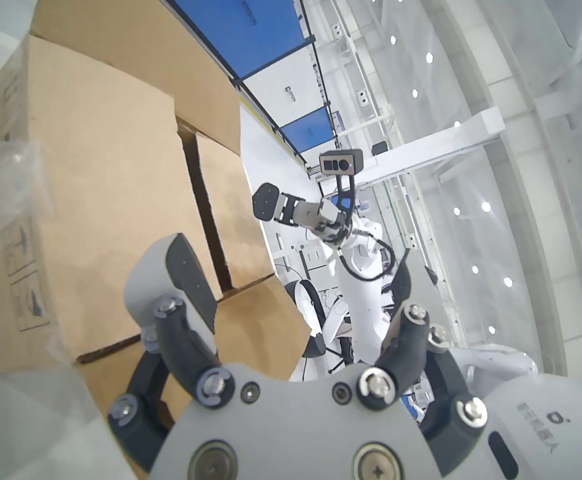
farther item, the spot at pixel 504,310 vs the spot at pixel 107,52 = The spot at pixel 504,310.
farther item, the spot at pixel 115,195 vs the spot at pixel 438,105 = The spot at pixel 438,105.
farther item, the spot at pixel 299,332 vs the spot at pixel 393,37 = The spot at pixel 393,37.
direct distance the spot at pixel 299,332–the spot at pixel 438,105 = 638.6 cm.
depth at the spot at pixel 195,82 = 29.1 cm.
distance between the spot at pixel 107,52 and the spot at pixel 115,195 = 13.6 cm.
